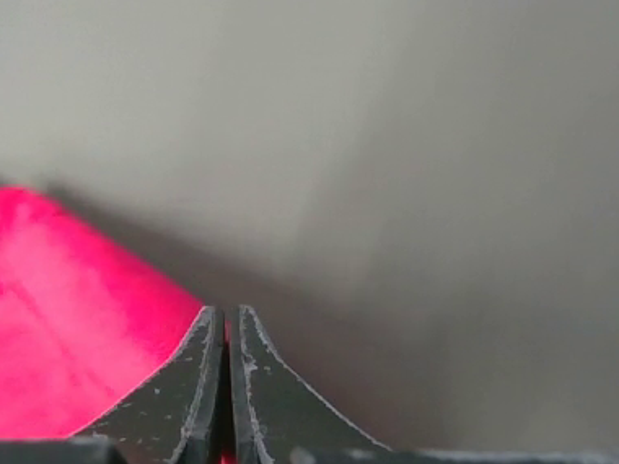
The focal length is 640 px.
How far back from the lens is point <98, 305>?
The camera is 0.228 meters from point <98, 305>.

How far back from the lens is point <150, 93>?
0.245 meters from the camera.

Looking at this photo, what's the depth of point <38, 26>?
The camera is 0.285 meters from point <38, 26>.

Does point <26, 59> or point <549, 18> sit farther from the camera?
Farther: point <26, 59>

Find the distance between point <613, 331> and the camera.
About 0.160 meters from the camera.

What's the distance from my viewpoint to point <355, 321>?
About 0.193 meters from the camera.

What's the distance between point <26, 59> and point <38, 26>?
0.016 meters

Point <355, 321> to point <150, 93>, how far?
Around 0.122 meters, point to point.

